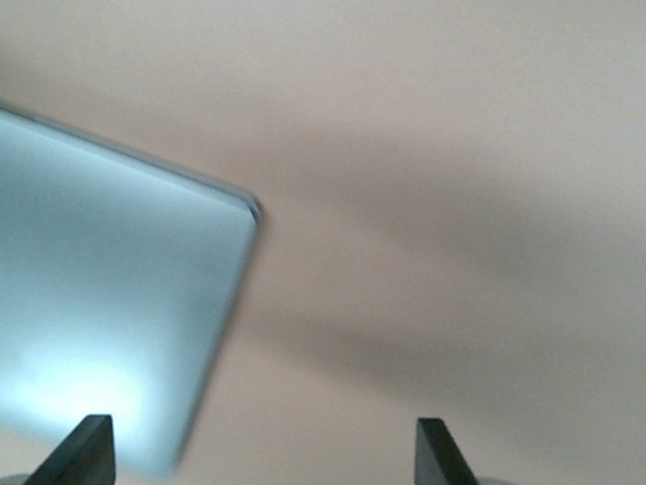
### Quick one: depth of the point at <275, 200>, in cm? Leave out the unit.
28.1

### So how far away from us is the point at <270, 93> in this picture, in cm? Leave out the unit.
26.2

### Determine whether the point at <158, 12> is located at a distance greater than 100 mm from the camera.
yes

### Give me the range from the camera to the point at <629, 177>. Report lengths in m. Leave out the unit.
0.270

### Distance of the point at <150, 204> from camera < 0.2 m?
no

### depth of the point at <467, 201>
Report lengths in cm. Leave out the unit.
27.7

